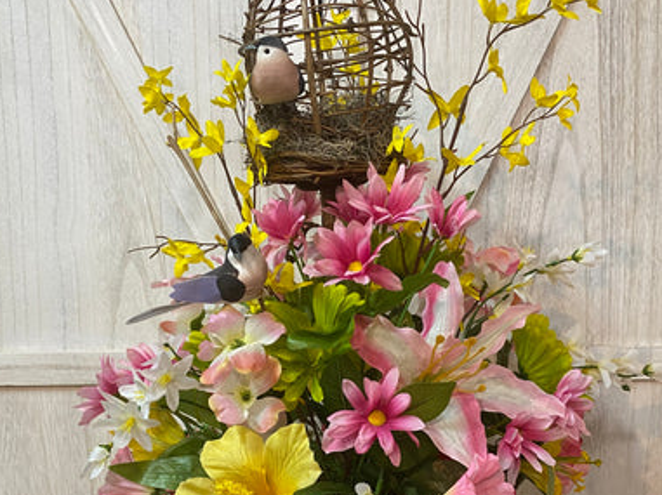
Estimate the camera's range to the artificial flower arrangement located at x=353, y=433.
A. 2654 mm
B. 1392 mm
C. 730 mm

C. 730 mm

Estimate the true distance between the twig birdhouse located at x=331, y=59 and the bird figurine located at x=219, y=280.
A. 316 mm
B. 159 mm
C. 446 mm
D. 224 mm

A. 316 mm

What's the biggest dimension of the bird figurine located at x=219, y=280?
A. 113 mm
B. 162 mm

A. 113 mm

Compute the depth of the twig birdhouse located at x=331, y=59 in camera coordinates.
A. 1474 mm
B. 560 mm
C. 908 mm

C. 908 mm

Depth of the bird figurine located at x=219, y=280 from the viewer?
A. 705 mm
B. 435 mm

A. 705 mm

